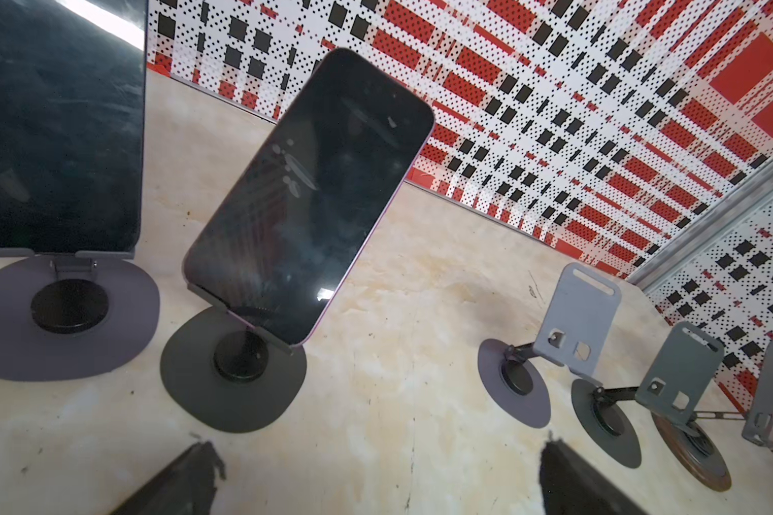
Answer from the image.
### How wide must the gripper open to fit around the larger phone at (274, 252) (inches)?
2.8 in.

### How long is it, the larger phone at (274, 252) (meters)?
0.144 m.

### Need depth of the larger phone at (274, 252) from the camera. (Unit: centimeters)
17.3 cm.

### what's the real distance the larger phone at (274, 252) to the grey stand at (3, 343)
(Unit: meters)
0.142 m.

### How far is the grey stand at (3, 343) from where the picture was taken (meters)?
0.171 m.

